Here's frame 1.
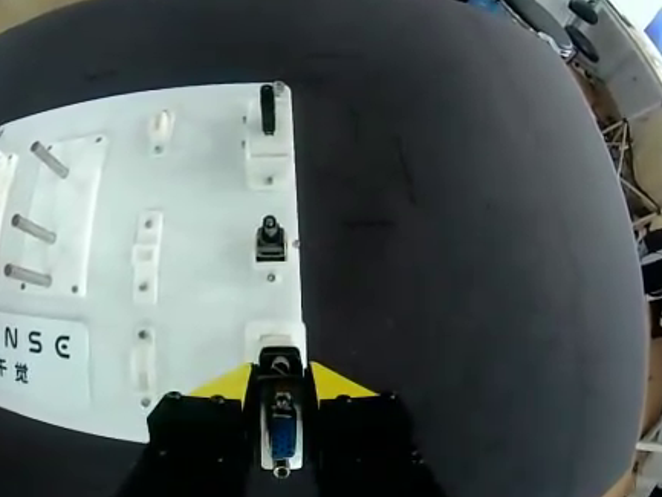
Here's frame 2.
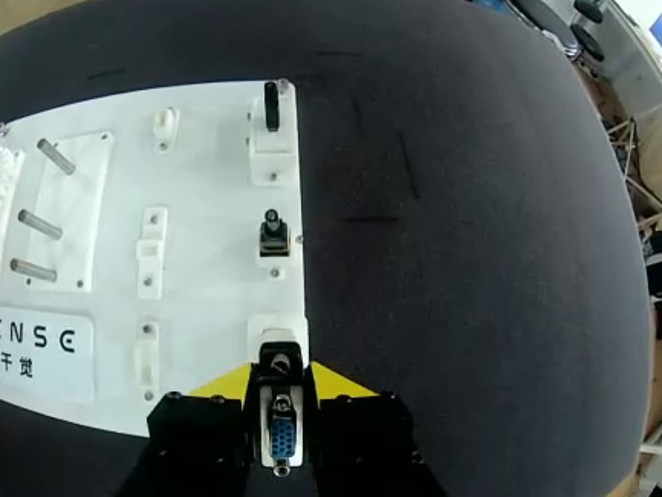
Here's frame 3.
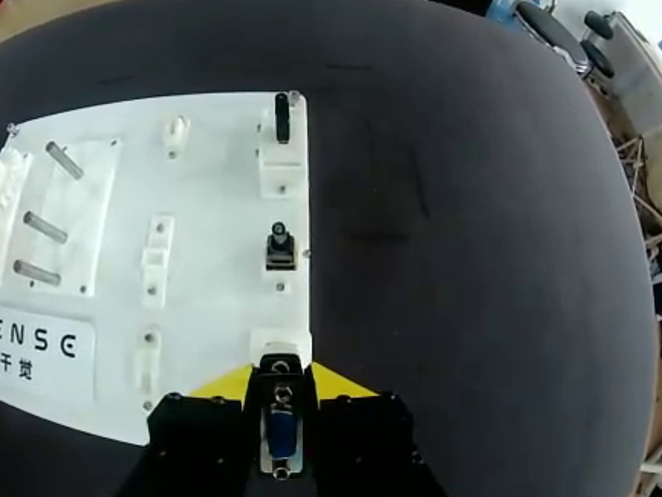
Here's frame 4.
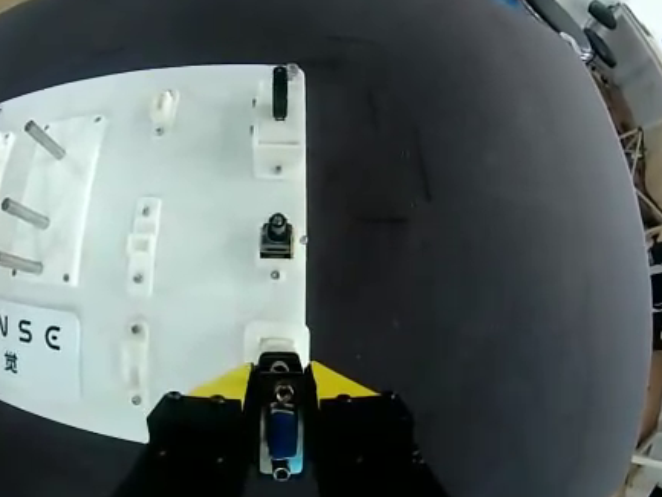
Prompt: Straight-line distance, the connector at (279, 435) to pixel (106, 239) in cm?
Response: Approx. 15.1 centimeters

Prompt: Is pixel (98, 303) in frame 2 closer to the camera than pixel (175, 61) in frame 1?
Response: Yes

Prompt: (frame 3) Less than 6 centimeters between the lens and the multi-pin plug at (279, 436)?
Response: No

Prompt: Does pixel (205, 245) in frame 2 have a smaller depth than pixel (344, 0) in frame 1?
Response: Yes

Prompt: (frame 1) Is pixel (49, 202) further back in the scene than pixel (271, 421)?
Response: Yes

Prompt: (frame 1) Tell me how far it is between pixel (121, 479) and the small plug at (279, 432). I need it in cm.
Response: Approx. 15.8 centimeters

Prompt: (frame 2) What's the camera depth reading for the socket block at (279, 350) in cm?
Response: Approx. 10.9 centimeters

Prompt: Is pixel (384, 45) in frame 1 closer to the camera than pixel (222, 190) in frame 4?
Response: No

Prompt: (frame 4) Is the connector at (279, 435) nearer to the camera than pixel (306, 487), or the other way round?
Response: The connector at (279, 435)

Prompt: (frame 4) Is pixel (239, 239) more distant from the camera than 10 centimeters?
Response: Yes

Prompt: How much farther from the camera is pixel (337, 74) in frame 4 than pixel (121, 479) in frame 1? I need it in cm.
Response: 8.2 centimeters

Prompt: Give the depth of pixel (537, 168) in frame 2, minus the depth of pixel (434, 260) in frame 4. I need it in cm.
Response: 6.0 centimeters

